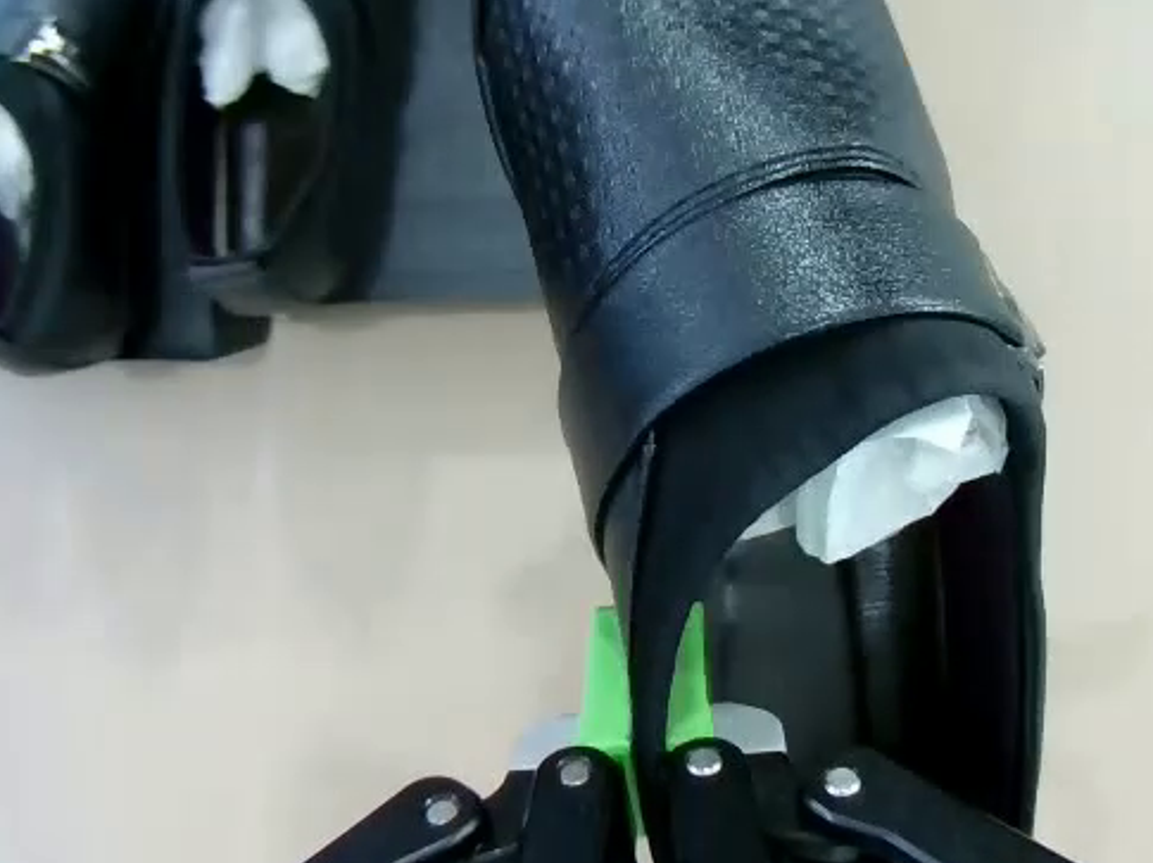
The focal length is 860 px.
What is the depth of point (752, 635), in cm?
16.2
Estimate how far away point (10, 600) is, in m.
0.40
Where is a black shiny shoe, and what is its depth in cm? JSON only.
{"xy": [48, 70], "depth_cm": 25.1}
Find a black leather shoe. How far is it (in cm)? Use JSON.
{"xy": [766, 284], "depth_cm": 10.3}
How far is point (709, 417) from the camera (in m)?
0.10
